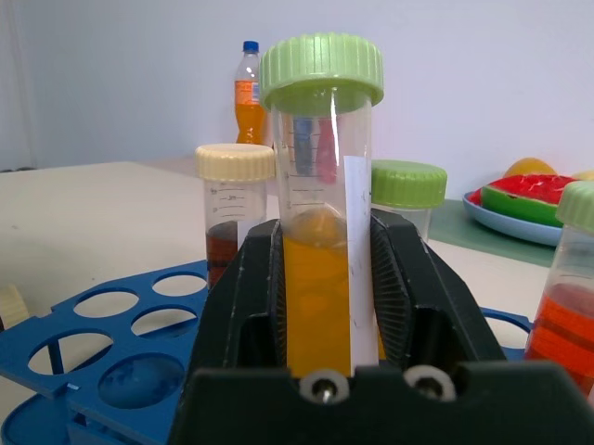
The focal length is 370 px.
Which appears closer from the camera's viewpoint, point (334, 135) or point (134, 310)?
point (334, 135)

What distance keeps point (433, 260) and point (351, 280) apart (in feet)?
0.070

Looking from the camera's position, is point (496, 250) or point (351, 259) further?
point (496, 250)

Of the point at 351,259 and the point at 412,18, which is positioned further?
the point at 412,18

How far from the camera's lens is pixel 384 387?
0.181ft

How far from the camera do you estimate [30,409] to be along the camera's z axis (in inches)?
5.61

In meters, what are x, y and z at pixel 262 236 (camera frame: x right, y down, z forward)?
(-0.007, 0.004, 0.086)

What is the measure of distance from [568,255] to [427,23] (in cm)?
57.3

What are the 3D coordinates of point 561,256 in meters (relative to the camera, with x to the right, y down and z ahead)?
(0.100, 0.013, 0.135)

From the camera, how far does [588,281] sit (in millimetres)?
125

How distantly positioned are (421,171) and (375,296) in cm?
5.2

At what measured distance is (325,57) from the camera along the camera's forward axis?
0.079m

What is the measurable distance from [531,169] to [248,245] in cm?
57.0

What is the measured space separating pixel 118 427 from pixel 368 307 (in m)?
0.078

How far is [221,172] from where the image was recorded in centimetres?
14.6

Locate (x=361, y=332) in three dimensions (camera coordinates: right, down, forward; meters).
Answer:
(0.017, 0.026, 0.087)

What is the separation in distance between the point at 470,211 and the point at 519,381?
0.482m

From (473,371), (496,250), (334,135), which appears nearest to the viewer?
(473,371)

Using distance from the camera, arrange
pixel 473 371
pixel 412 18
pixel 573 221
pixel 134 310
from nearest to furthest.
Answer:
pixel 473 371 < pixel 573 221 < pixel 134 310 < pixel 412 18

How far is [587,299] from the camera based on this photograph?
12.7cm

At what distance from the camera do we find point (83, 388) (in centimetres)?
11.2

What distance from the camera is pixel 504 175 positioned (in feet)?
1.869

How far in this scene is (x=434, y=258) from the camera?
7.2cm
